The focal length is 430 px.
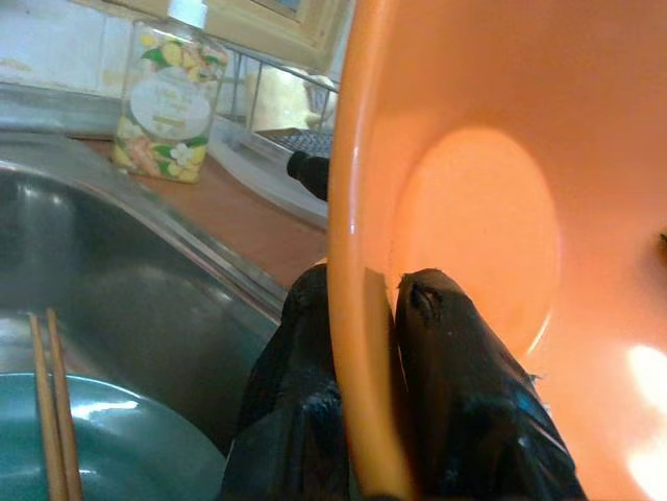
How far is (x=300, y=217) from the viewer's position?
0.413 metres

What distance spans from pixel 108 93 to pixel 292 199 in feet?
0.733

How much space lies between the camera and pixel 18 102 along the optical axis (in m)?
0.349

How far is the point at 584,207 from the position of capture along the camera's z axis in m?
0.144

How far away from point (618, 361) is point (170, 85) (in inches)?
13.79

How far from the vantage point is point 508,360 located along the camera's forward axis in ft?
0.207

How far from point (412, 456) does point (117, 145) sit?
37.1 cm

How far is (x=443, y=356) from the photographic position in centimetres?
6.3

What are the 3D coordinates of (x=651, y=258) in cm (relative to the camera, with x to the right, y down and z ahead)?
(11.1, 0.1, 14.5)

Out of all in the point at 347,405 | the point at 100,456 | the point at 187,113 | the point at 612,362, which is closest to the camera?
the point at 347,405

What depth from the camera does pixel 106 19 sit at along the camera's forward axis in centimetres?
39.5

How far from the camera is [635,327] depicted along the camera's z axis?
0.147 metres

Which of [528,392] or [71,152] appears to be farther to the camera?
[71,152]

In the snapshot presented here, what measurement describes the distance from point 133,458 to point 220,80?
0.981 feet

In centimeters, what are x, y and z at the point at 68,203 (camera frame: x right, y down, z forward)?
(-19.5, -3.7, 30.4)

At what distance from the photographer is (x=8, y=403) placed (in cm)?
23.2

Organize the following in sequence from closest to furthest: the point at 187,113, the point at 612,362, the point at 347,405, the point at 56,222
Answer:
1. the point at 347,405
2. the point at 612,362
3. the point at 56,222
4. the point at 187,113

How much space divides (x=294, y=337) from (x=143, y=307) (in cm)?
27.4

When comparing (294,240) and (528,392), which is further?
(294,240)

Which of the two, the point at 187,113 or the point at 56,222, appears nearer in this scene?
the point at 56,222

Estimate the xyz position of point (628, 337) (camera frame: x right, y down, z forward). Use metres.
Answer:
(0.104, 0.029, 0.147)

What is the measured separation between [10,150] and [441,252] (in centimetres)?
34.2

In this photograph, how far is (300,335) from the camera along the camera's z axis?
0.066m
